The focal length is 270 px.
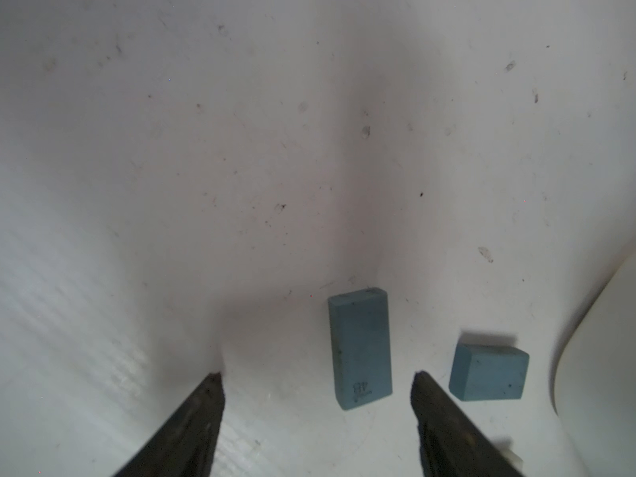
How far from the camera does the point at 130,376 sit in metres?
0.092

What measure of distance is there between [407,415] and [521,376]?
0.229 ft

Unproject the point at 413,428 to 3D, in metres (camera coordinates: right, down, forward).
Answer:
(0.049, 0.091, 0.140)

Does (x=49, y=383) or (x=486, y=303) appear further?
(x=486, y=303)

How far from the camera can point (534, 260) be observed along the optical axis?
15.8 centimetres

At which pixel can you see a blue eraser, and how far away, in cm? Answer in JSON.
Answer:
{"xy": [360, 346], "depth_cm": 11.3}

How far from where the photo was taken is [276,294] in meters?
0.108

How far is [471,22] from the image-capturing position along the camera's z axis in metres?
0.127

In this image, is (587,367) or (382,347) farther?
(587,367)

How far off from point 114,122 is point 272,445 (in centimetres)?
12.8

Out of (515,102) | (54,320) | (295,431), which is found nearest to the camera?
(54,320)

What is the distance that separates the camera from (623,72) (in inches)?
6.76

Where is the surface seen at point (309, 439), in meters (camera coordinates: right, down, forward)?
(-0.004, 0.083, 0.120)

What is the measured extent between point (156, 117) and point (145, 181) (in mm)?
20

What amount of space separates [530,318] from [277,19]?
0.648ft

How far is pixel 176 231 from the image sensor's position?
0.092 metres

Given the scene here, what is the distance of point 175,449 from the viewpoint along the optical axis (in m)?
0.066

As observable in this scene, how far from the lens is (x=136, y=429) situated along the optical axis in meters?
0.095
